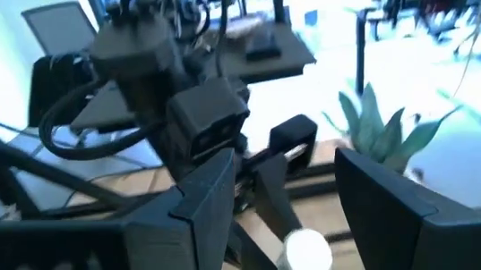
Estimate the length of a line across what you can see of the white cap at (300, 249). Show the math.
Physical size ~ 2.7 cm
Edge pixels: (284, 249), (330, 249)
Size in the image = 330 - 284 = 46 px
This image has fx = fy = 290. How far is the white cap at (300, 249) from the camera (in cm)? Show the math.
Depth = focal length * physical size / size in the image = 290 * 2.7 / 46 = 17.0 cm
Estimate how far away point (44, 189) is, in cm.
59.4
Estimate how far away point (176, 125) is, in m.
0.216
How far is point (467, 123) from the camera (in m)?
2.048
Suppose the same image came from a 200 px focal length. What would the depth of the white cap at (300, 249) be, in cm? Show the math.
Depth = focal length * physical size / size in the image = 200 * 2.7 / 46 = 11.7 cm
